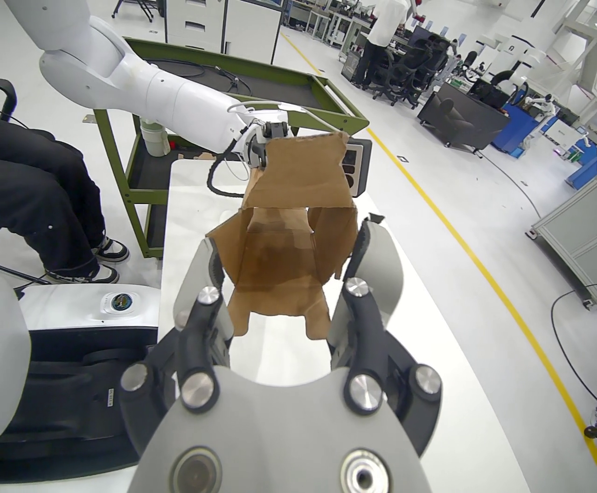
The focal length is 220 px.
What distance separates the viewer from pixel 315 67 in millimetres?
3599

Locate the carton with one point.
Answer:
(301, 186)

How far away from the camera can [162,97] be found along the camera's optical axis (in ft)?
1.029

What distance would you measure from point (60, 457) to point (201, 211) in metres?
0.628

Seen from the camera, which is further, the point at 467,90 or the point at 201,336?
the point at 467,90

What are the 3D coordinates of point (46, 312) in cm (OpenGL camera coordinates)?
(-58.3, -18.1, -51.0)

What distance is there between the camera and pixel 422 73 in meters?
3.696

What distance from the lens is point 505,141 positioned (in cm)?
377.4

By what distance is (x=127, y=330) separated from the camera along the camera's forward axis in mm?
558

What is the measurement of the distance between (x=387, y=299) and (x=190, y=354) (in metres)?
0.075

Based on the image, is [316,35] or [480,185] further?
[316,35]

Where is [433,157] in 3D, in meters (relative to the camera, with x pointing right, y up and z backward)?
(1.928, 1.057, -2.843)

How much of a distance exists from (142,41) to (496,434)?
129.4 cm

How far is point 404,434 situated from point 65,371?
2.608ft

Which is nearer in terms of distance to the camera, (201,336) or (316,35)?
(201,336)

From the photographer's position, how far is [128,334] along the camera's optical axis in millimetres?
568

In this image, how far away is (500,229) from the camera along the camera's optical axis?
2.149 metres

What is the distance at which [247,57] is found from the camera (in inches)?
55.61
